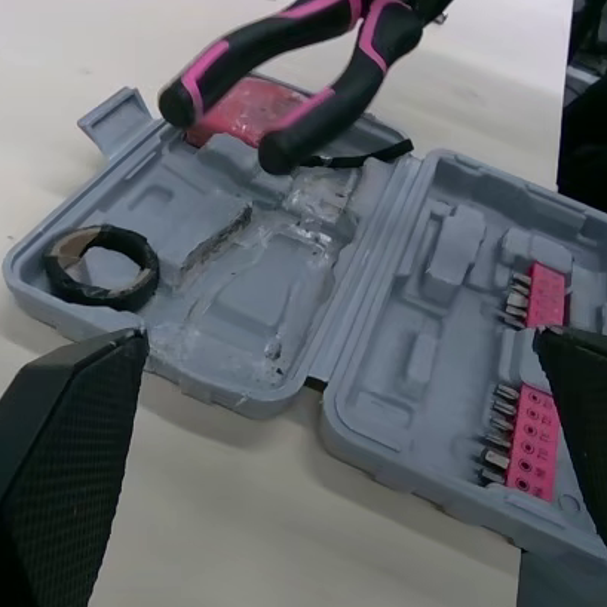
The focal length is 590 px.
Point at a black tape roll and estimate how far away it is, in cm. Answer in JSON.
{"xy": [67, 251], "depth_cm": 23.2}
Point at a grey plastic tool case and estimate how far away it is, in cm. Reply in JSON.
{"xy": [356, 281], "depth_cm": 24.9}
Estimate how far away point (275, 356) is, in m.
0.23
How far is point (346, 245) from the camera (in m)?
0.28
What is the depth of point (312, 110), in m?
0.18
